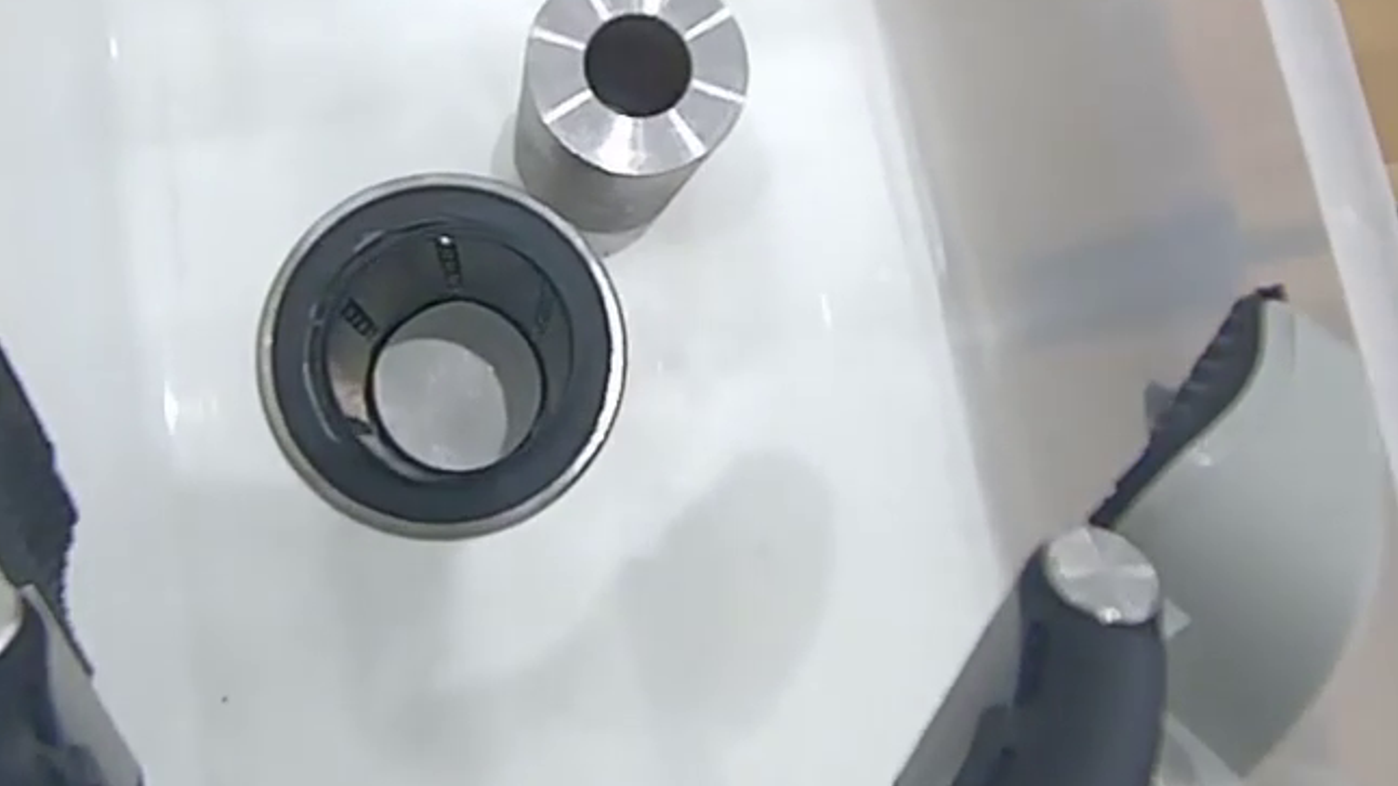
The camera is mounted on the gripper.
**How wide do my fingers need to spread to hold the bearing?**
approx. 0.051 m

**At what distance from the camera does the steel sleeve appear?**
approx. 0.171 m

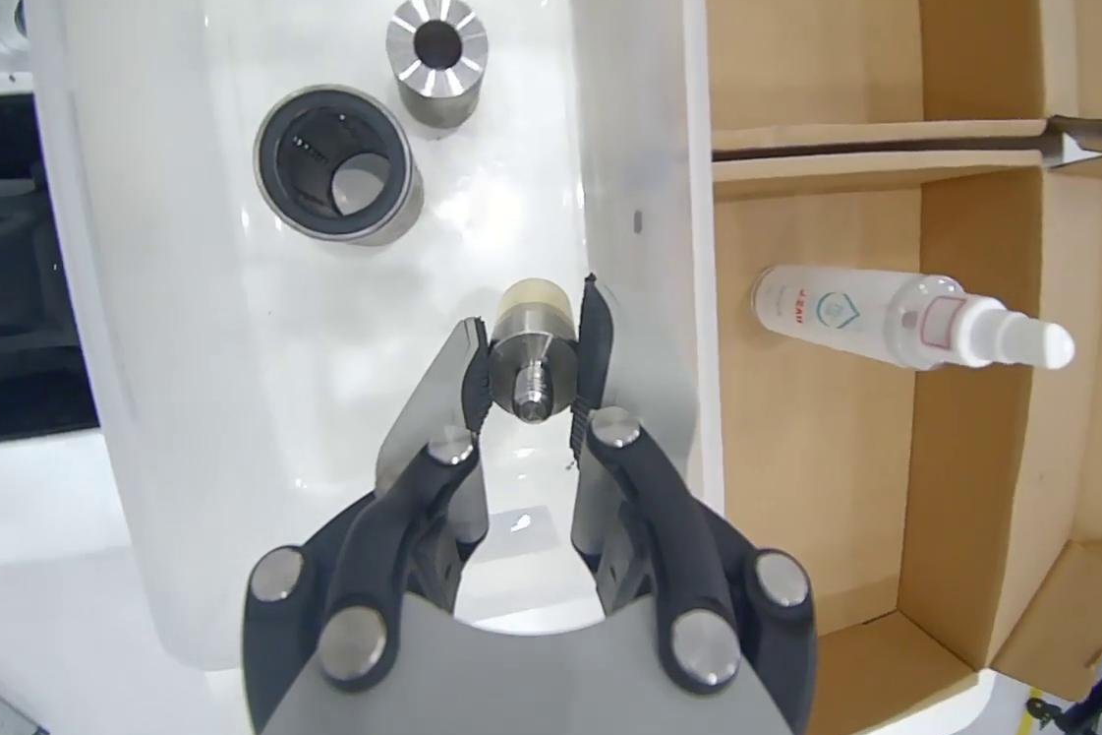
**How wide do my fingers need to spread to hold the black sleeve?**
approx. 0.053 m

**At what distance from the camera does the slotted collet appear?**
approx. 0.176 m

